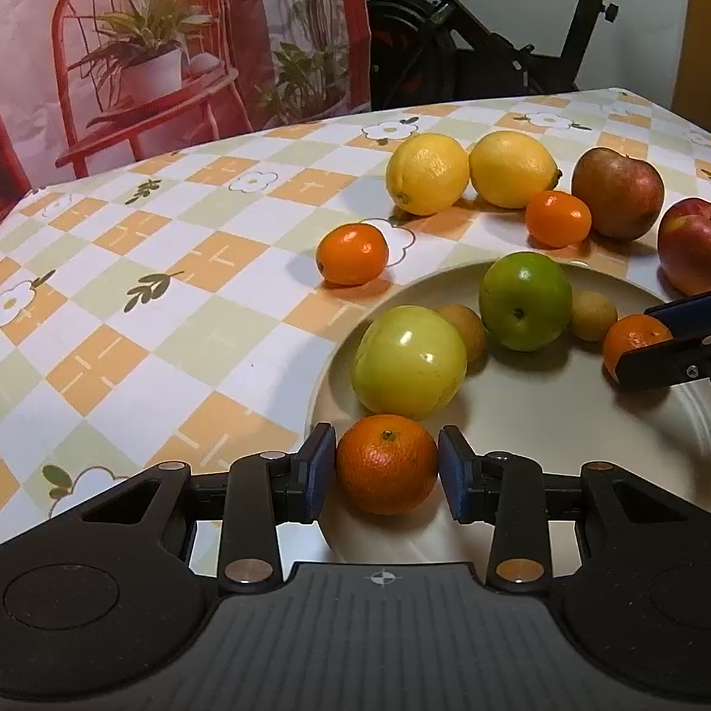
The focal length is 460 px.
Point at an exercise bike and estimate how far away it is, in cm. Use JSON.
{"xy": [486, 52], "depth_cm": 111.5}
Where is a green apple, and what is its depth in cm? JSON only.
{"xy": [524, 301], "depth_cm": 19.8}
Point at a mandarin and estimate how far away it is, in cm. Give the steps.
Location: (387, 463)
Edges: (386, 414), (386, 515)
Apparent span = 515 - 414 = 101 px
Actual span ~ 3.4 cm
Distance = focal length * actual span / apparent span = 460 * 3.4 / 101 = 15.5 cm
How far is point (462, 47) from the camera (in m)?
1.205
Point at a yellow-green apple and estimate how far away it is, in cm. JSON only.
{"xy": [409, 361], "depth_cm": 17.2}
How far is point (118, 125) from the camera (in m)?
0.705
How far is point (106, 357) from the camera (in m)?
0.242
